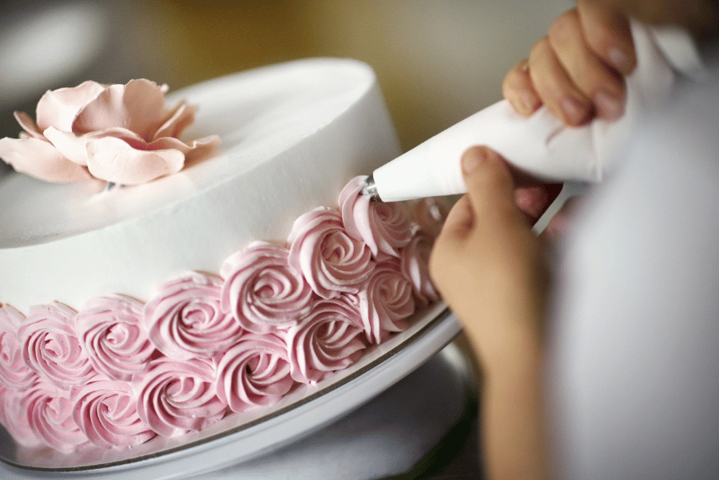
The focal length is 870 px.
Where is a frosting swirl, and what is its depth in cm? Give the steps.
Location: (190, 318)
Endpoints: (144, 306), (241, 331)
Size in the image = sqrt((241 - 144)^2 + (331 - 306)^2) = 100 px
True size ≈ 6.6 cm
Distance from the camera = focal length * true size / size in the image = 870 * 6.6 / 100 = 57.4 cm
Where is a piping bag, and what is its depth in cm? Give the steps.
Location: (542, 133)
Endpoints: (375, 198), (698, 68)
Size in the image = sqrt((698 - 375)^2 + (198 - 68)^2) = 348 px
True size ≈ 19.2 cm
Distance from the camera = focal length * true size / size in the image = 870 * 19.2 / 348 = 48.0 cm
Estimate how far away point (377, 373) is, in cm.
57.4
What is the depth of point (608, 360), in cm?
41.5
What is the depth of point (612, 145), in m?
0.449
